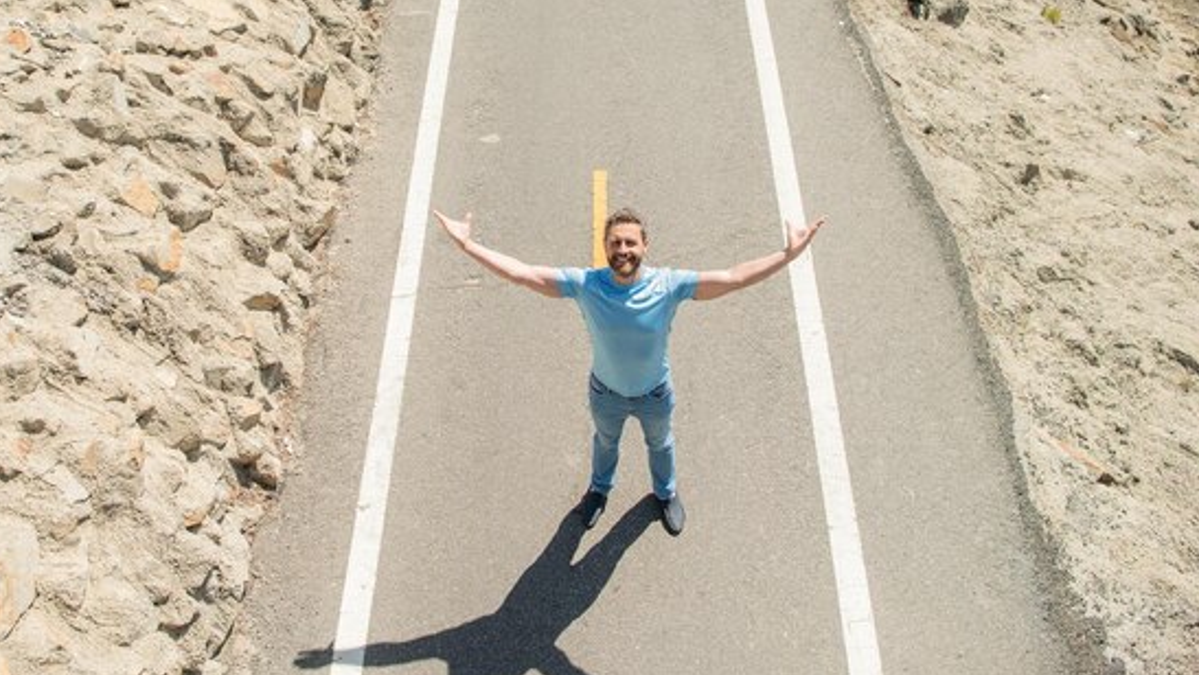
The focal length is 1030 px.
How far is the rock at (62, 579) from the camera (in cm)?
521.5
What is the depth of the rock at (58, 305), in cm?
596.9
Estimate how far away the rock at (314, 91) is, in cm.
881.2
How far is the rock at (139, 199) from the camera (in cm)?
678.5
